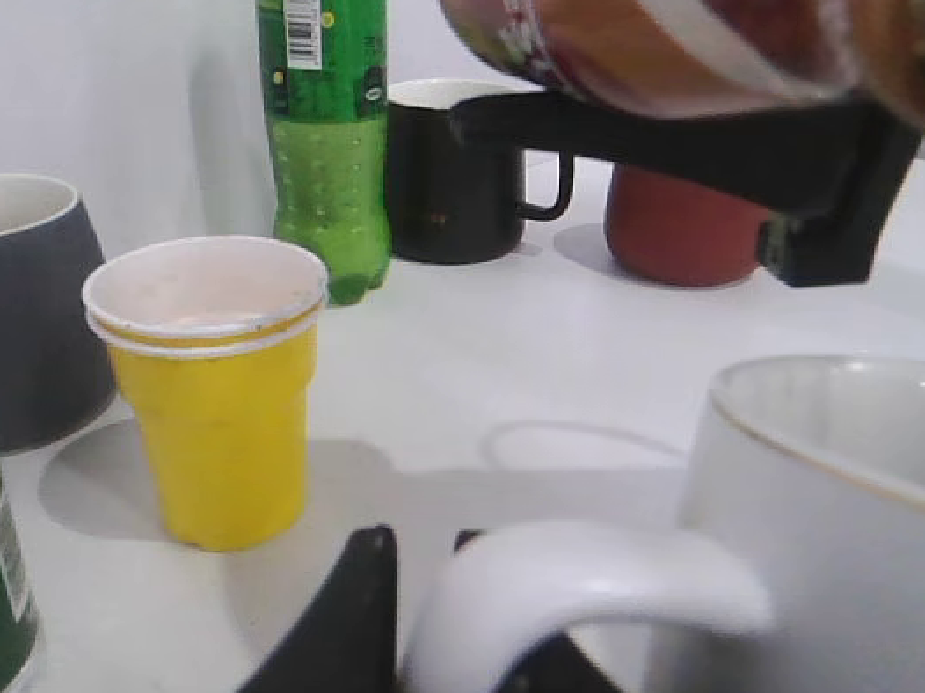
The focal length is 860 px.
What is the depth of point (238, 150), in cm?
49.0
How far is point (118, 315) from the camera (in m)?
0.260
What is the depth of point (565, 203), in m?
0.500
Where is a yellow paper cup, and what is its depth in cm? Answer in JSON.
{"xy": [213, 391], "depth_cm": 24.1}
